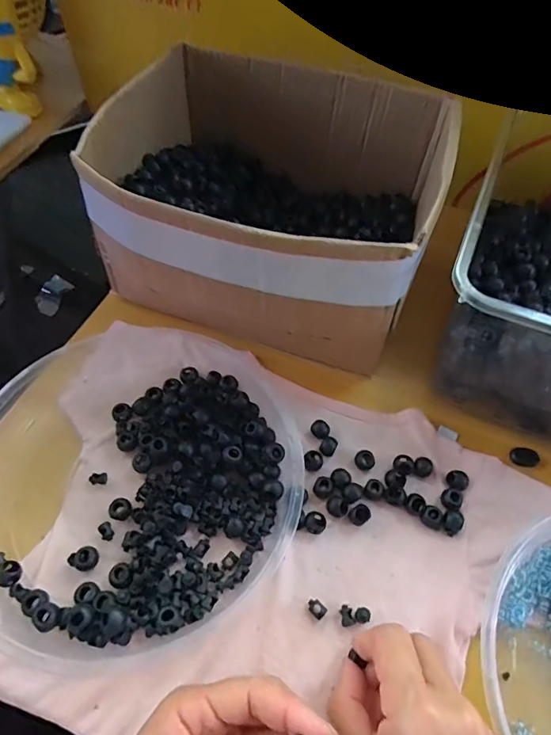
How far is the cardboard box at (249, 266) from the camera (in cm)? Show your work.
Opposite edges: (83, 134), (428, 244)
Physical size ≈ 33.7 cm
Size in pixels = √((428 - 83)² + (244 - 134)²) = 362 px
Focal length ≈ 440 px
Distance from the camera = focal length × physical size / size in pixels = 440 × 33.7 / 362 = 41.0 cm
